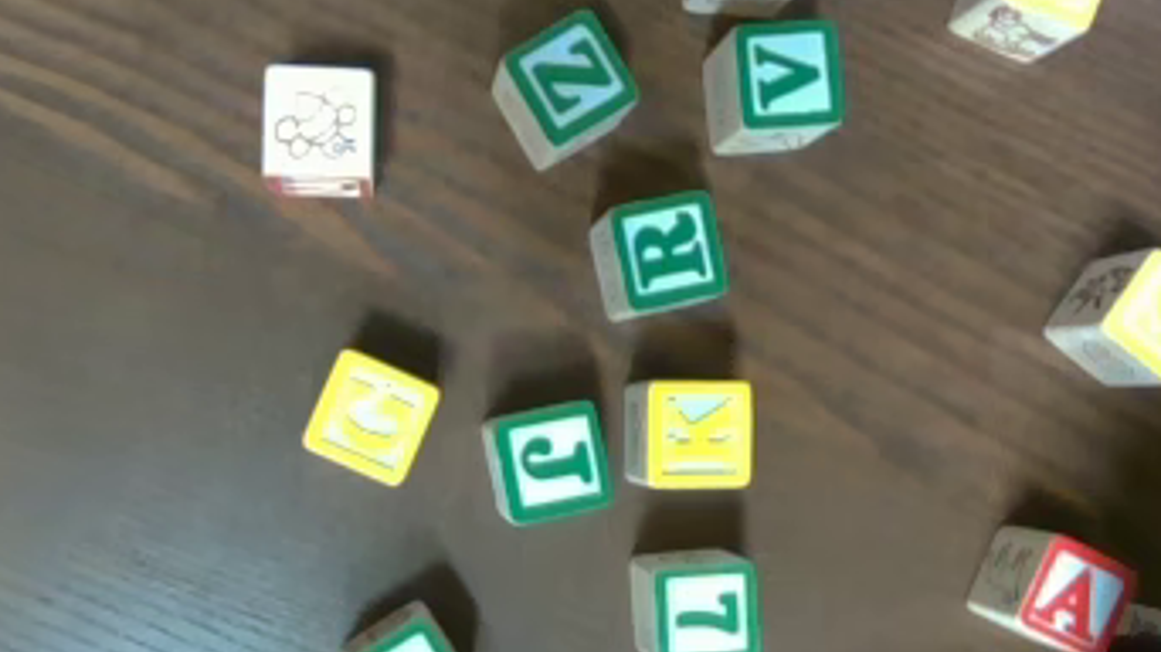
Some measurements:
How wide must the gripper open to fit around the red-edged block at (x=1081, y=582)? 0.029 meters.
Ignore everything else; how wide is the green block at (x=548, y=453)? 0.032 meters.
